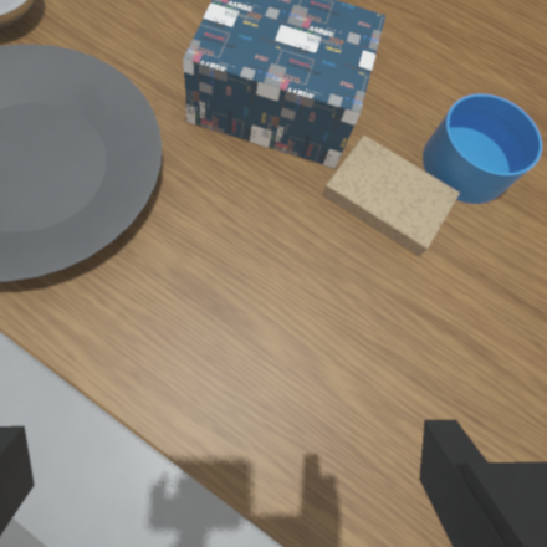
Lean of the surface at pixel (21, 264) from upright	66°
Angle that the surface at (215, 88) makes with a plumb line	0°
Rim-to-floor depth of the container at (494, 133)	36 millimeters
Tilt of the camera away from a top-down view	23°
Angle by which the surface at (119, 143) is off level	23°
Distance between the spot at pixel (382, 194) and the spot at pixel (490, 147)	118 millimeters
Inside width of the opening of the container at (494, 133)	69 millimeters
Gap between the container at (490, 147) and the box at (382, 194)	4 millimeters
